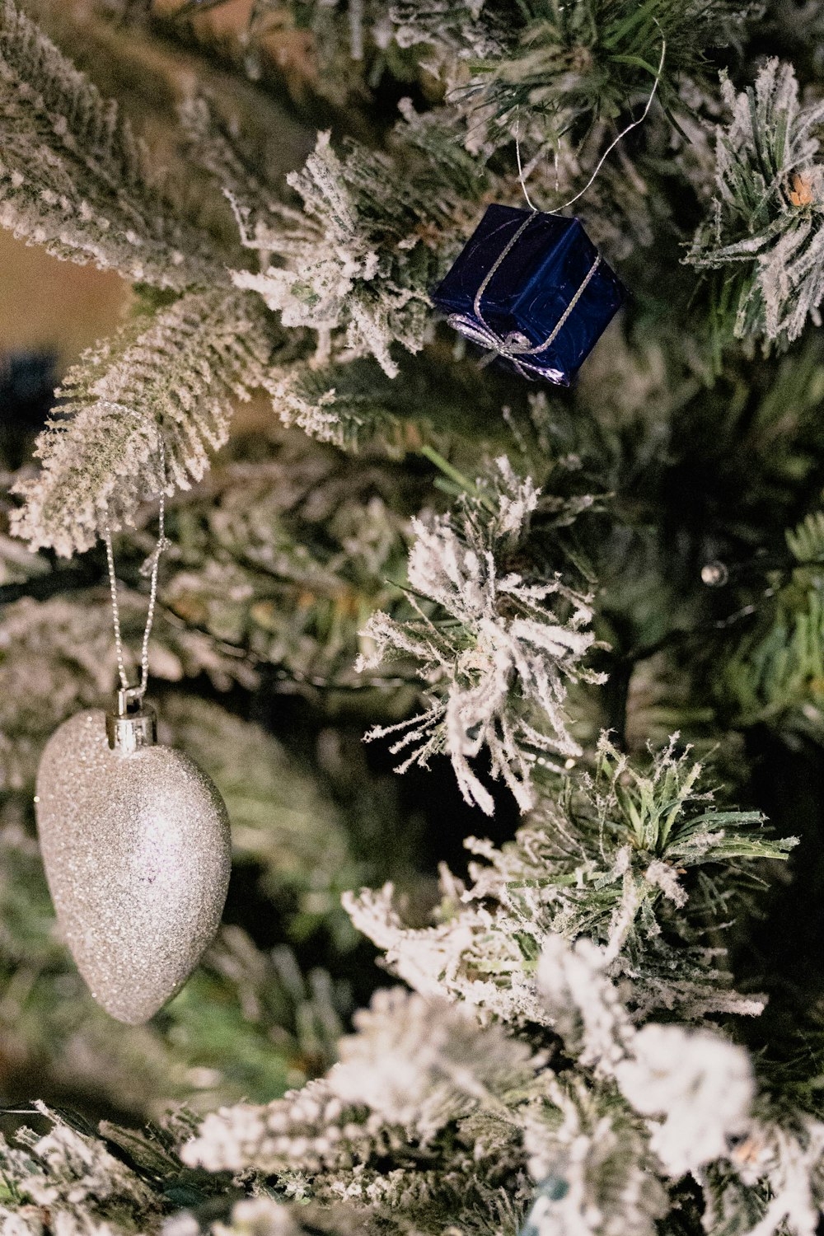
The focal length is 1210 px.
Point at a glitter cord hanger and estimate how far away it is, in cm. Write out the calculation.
Pixel: (152, 590)
Edge pixels: (125, 694), (160, 434)
Apparent size = √((160 - 125)² + (694 - 434)²) = 262 px
True size ≈ 5.3 cm
Depth = focal length × true size / apparent size = 1210 × 5.3 / 262 = 24.5 cm
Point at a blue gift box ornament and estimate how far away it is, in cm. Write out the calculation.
Pixel: (530, 292)
Edge pixels: (463, 247), (599, 336)
Apparent size = √((599 - 463)² + (336 - 247)²) = 163 px
True size ≈ 2.7 cm
Depth = focal length × true size / apparent size = 1210 × 2.7 / 163 = 20.0 cm
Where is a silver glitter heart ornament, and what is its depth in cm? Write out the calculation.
Pixel: (130, 858)
Edge pixels: (103, 712), (152, 1013)
Apparent size = √((152 - 103)² + (1013 - 712)²) = 305 px
True size ≈ 6.0 cm
Depth = focal length × true size / apparent size = 1210 × 6.0 / 305 = 23.8 cm
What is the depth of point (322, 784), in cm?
29.5
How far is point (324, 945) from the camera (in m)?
0.30
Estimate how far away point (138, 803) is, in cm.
23.7
